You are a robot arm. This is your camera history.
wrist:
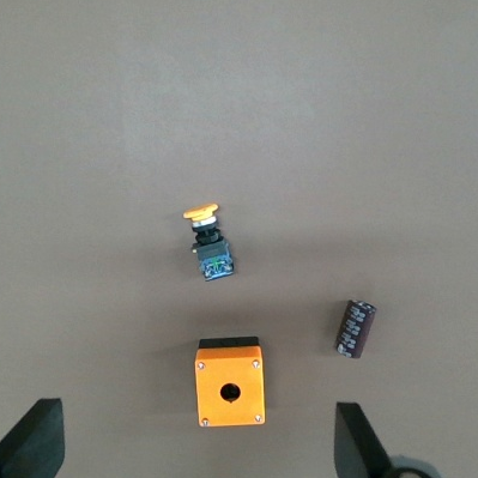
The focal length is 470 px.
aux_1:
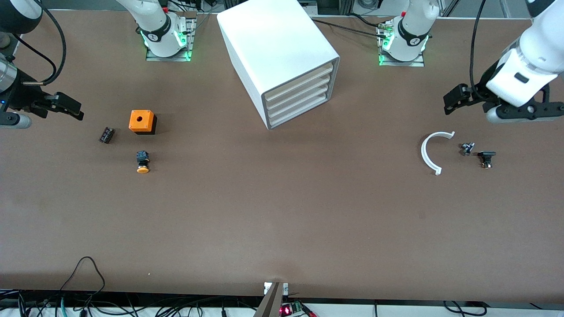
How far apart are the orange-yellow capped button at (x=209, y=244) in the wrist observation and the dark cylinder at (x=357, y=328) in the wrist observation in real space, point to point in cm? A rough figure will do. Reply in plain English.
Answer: As the crow flies, the orange-yellow capped button at (x=209, y=244) in the wrist observation to the dark cylinder at (x=357, y=328) in the wrist observation is 19 cm.
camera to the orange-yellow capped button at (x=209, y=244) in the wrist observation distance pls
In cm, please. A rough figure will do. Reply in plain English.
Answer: The orange-yellow capped button at (x=209, y=244) in the wrist observation is at a depth of 51 cm.
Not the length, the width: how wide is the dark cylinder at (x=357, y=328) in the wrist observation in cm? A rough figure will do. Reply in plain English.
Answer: The estimated width of the dark cylinder at (x=357, y=328) in the wrist observation is 3 cm.
